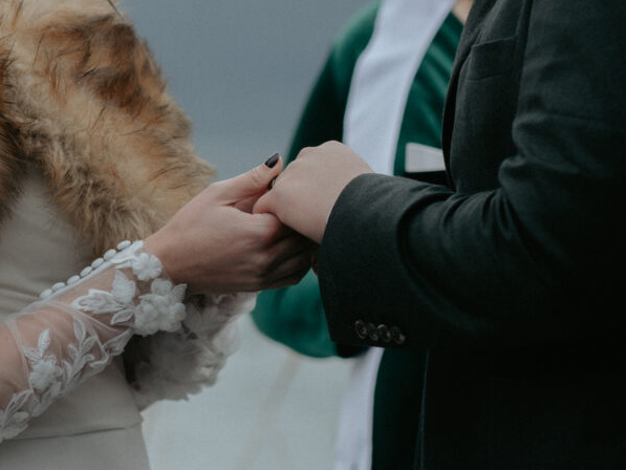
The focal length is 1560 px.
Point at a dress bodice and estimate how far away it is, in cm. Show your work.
Position in the image: (22, 284)
Opposite edges: (22, 179), (88, 430)
Size in pixels = √((88 − 22)² + (430 − 179)²) = 260 px
Real size ≈ 23.6 cm
Distance = focal length × real size / size in pixels = 1560 × 23.6 / 260 = 141.6 cm
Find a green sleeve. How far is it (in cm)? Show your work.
Position in the image: (313, 130)
Opposite edges: (287, 346), (361, 11)
Size in pixels = √((361 − 287)² + (346 − 11)²) = 343 px
Real size ≈ 41.1 cm
Distance = focal length × real size / size in pixels = 1560 × 41.1 / 343 = 186.9 cm
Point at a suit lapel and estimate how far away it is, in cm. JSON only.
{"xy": [460, 58], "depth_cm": 123.2}
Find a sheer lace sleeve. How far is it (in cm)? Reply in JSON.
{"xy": [11, 361], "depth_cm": 135.0}
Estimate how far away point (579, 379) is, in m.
1.147
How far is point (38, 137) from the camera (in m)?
1.381
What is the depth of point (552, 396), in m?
1.156
